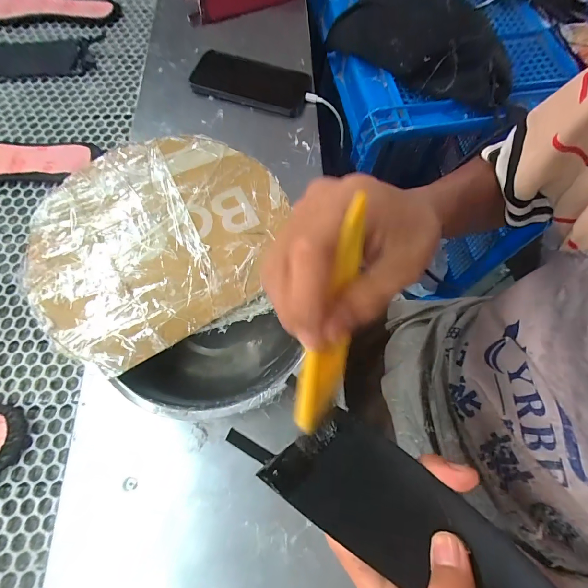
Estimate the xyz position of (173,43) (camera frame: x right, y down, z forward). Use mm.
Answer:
(-177, -367, 492)

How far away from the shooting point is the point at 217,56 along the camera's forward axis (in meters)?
0.476

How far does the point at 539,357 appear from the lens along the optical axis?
0.895 feet

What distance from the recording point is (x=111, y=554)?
0.873 ft

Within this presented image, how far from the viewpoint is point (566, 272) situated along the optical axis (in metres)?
0.245

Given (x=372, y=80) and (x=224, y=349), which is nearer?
(x=224, y=349)

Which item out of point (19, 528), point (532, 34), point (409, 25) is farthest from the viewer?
point (532, 34)

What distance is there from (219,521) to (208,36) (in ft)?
2.034

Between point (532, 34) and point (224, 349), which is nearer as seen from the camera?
point (224, 349)

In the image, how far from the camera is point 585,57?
0.530 meters

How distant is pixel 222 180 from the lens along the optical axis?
318 millimetres

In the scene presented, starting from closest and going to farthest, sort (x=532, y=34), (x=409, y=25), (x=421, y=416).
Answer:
(x=421, y=416)
(x=409, y=25)
(x=532, y=34)

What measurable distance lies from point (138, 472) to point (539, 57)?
31.81 inches

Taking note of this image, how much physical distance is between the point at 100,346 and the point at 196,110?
346mm

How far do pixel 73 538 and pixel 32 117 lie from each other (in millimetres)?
519

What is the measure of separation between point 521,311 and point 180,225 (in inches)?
12.41

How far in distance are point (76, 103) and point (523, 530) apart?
2.435ft

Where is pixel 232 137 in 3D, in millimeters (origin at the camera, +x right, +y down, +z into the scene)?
(-79, -201, 430)

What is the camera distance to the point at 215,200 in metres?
0.308

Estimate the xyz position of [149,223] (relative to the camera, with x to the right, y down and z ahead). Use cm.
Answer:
(-12.8, -6.2, 29.6)

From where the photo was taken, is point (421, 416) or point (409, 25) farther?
point (409, 25)

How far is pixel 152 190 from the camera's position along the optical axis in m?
0.308

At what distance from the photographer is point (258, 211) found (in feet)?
1.003
